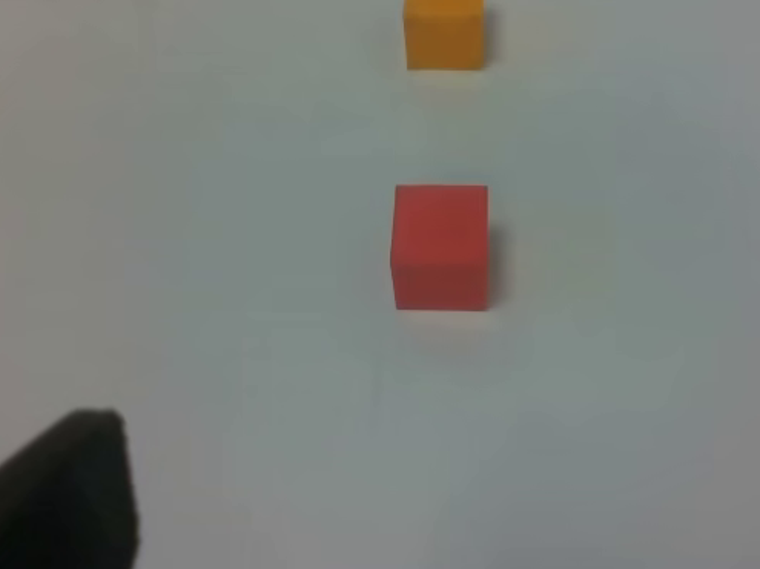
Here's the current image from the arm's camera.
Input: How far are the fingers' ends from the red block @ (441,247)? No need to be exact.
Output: 0.27 m
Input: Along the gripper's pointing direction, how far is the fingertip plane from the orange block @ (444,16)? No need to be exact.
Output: 0.38 m
